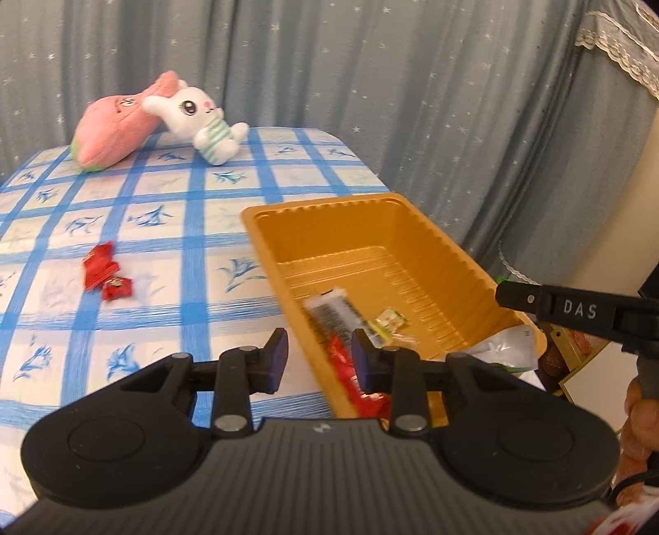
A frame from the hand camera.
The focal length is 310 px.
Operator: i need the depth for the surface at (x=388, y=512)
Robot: 3.7 centimeters
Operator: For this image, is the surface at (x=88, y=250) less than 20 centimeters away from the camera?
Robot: nope
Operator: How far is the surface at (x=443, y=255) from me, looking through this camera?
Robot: 32.3 centimeters
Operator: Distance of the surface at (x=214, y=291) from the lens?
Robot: 29.8 centimeters
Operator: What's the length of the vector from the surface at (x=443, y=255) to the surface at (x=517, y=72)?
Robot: 91.3 centimeters
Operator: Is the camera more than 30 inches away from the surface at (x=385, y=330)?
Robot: nope
